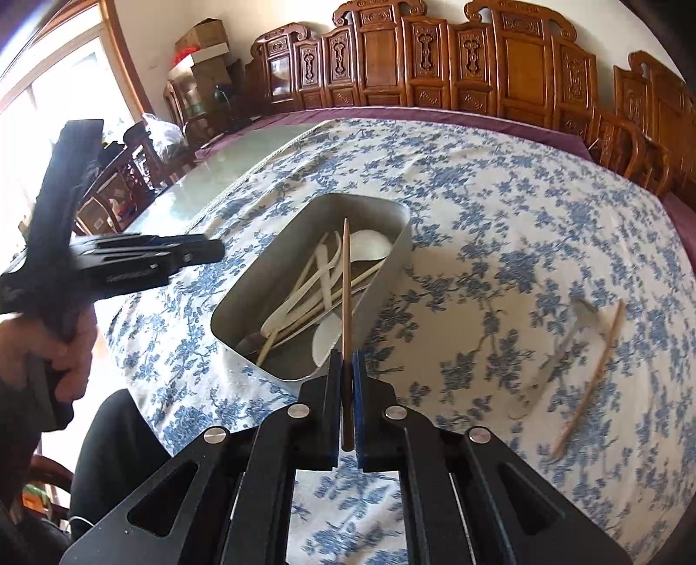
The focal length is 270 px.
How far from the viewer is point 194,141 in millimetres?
1328

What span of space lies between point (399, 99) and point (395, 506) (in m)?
1.463

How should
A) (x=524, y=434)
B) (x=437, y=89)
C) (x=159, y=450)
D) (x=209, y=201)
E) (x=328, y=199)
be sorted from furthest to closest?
(x=437, y=89) > (x=209, y=201) > (x=328, y=199) > (x=159, y=450) > (x=524, y=434)

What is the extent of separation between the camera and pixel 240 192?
1.604 ft

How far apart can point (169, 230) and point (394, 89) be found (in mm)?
1213

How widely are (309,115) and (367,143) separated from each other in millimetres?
969

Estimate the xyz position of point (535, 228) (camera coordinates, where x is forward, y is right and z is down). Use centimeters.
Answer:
(28.0, 24.7, -8.4)

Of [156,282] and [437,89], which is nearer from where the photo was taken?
[156,282]

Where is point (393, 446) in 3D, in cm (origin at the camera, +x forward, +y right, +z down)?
(7.0, 1.4, 4.6)

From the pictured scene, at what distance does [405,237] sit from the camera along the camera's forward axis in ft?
0.825

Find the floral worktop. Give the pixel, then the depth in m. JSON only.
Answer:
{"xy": [500, 209], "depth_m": 0.311}

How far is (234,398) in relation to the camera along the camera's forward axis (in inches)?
8.86

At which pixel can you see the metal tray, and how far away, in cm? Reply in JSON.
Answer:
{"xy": [394, 265], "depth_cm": 24.6}

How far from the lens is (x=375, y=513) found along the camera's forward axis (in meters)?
0.146

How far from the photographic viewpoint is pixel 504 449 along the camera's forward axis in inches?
2.26

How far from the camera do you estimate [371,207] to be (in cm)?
29.1

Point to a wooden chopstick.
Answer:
[346,278]

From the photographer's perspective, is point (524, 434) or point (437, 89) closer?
point (524, 434)

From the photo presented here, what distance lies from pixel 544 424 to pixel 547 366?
54 mm

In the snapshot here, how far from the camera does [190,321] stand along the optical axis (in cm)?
29.8
